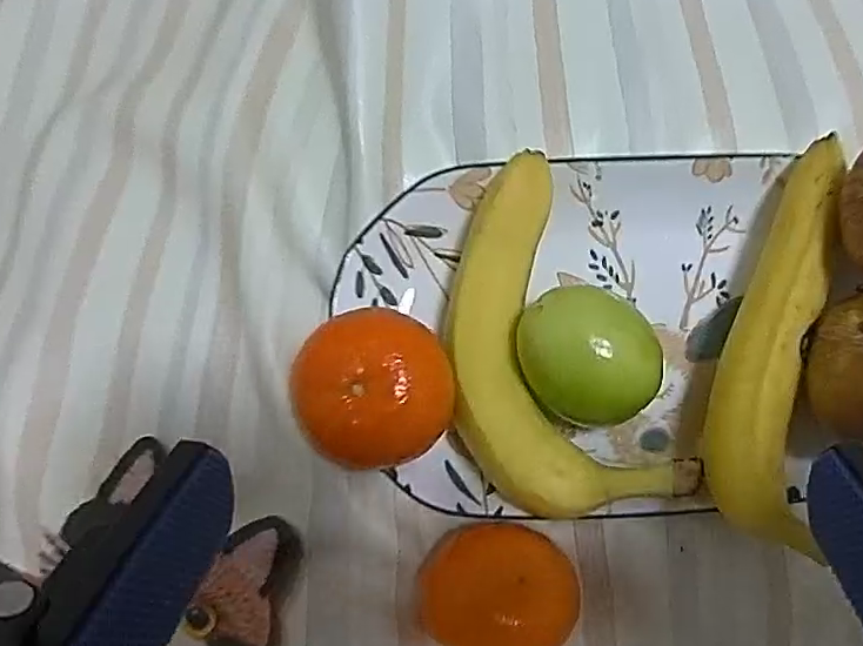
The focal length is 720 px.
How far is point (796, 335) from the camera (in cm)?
27.1
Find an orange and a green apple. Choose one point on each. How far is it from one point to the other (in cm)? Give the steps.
Orange: pixel (501, 593), depth ≈ 24.8 cm
Green apple: pixel (586, 344), depth ≈ 27.2 cm
Difference across the image ≈ 9.9 cm
Depth difference = 27.2 - 24.8 = 2.4 cm
Distance = sqrt(difference across the image^2 + depth difference^2) = sqrt(9.9^2 + 2.4^2) = 10.2 cm
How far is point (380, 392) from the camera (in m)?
0.267
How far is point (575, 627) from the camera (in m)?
0.269
